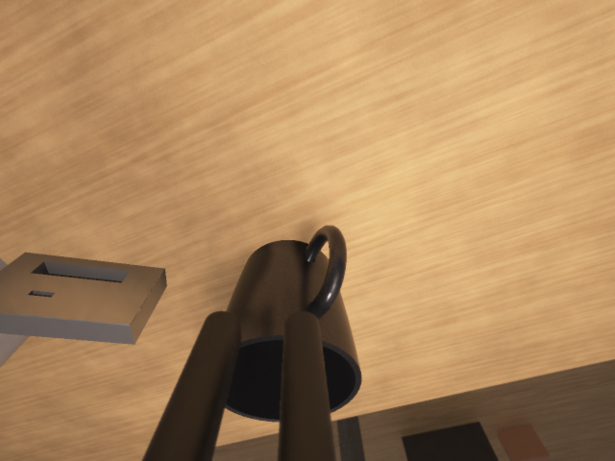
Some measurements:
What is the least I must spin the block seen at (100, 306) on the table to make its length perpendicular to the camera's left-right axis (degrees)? 77°.
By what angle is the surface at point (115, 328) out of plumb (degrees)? 89°.
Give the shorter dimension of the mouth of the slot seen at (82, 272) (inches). 0.5 inches.
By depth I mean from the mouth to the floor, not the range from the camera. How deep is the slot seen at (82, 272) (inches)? 0.5 inches.
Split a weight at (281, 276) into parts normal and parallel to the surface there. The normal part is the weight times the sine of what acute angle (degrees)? 5°.
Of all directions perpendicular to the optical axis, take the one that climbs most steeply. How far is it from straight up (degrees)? 57°.
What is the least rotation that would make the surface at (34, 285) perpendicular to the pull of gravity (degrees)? 89°.
